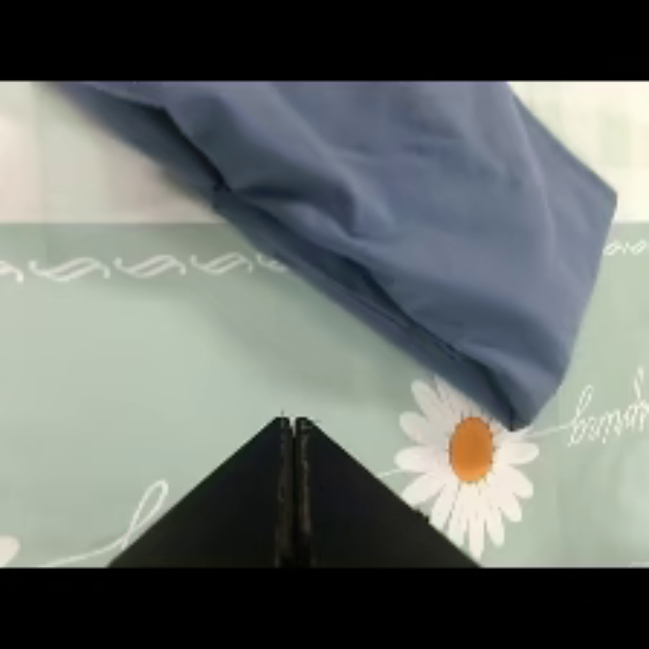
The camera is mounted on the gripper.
camera to point x=609, y=102 longer than camera to point x=42, y=123? Return a boolean.
Answer:
true
Judging from the image, how far is point x=18, y=163 from point x=42, y=123? No need to be exact.
Answer:
20 millimetres
What is the range offset of point x=583, y=262 behind point x=18, y=163? No need to be exact.
Answer:
168 millimetres
Checking: how far is point x=143, y=178 from my camera right now? No need to be exact.
Answer:
306 millimetres
how far apart point x=609, y=102 and point x=218, y=418
No need to be exact.
Answer:
390 millimetres
